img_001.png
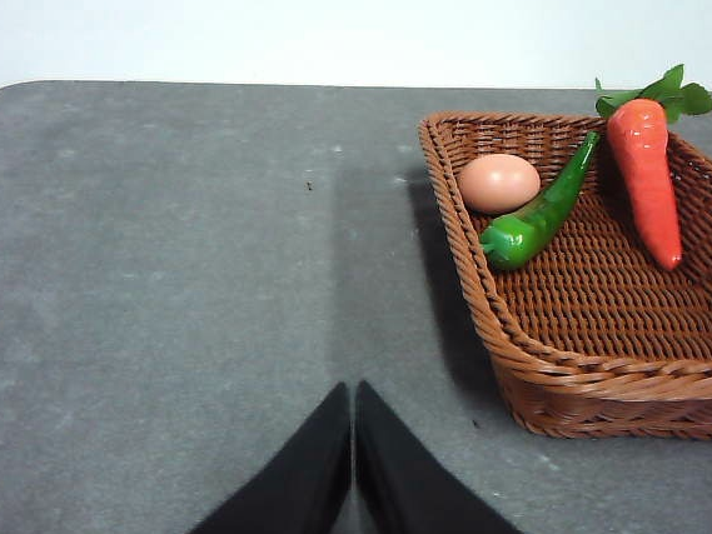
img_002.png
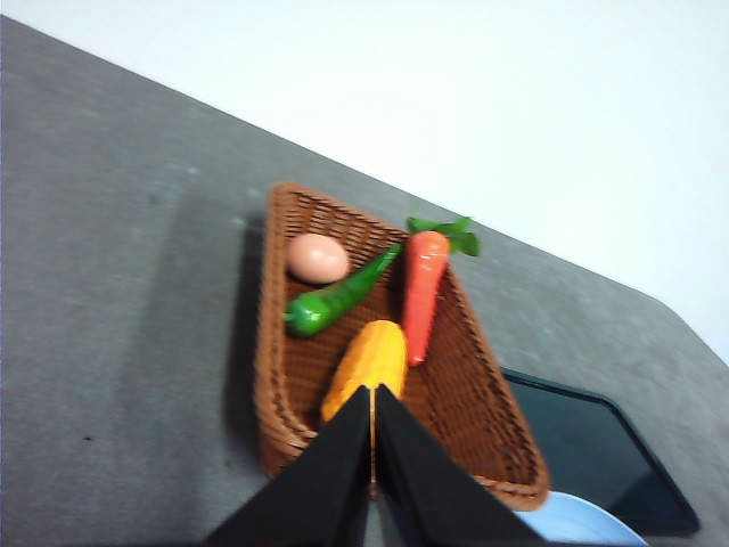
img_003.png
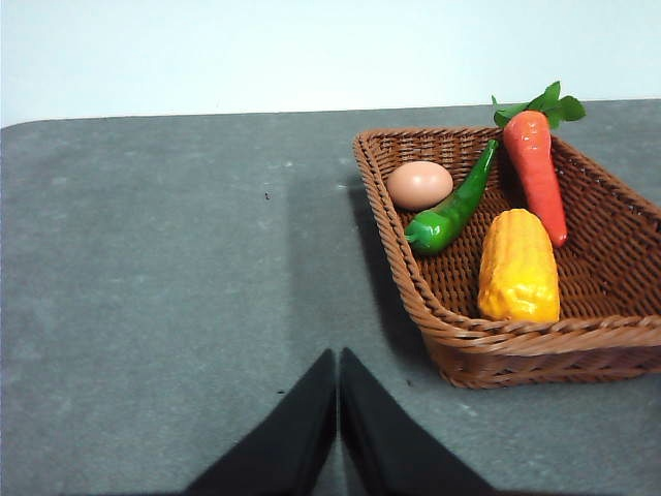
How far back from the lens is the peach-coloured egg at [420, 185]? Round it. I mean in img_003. 41cm
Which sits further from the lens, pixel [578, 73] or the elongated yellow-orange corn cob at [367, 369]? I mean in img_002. pixel [578, 73]
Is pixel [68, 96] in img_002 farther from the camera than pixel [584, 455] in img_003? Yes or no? yes
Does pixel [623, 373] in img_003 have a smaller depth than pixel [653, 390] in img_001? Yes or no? no
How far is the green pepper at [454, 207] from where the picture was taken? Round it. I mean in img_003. 38cm
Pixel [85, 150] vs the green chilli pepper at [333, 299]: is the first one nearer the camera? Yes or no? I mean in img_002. no
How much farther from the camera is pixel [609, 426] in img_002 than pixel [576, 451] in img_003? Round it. 33cm
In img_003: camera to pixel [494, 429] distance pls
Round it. 25cm
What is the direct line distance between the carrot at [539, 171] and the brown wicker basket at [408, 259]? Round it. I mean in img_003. 21cm
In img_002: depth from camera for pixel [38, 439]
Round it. 26cm
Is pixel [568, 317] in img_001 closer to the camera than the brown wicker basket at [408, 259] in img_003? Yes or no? no
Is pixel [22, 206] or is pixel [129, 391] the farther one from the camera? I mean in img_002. pixel [22, 206]
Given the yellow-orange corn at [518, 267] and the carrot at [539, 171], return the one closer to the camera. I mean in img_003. the yellow-orange corn
